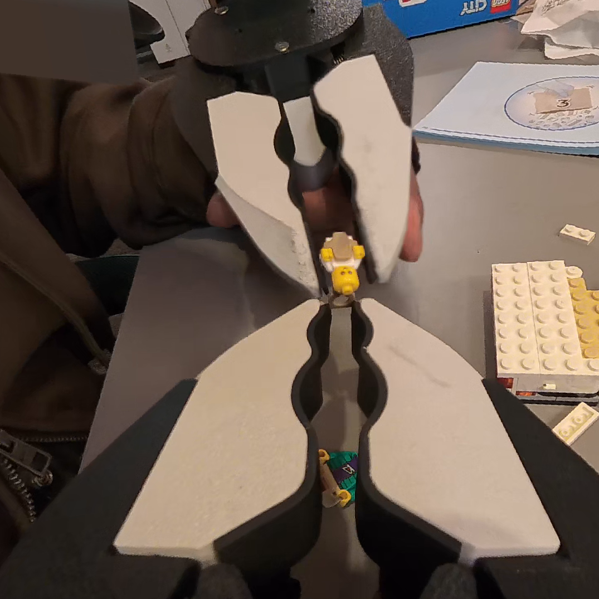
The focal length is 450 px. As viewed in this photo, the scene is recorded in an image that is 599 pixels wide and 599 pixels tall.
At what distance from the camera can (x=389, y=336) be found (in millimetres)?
107

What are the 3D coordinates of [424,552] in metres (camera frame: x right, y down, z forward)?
(0.019, 0.038, 0.063)

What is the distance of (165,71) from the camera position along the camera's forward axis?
11.291 feet

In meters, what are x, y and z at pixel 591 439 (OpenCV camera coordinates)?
(0.116, 0.055, 0.162)

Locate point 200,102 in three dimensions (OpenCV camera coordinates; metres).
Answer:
(-0.036, -0.074, 0.183)

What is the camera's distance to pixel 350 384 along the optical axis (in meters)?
0.214

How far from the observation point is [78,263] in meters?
0.395

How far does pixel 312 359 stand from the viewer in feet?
0.330

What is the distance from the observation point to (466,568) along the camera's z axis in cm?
5.7

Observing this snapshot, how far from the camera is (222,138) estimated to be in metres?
0.170

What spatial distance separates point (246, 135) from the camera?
0.167m

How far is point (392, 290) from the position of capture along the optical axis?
0.250m
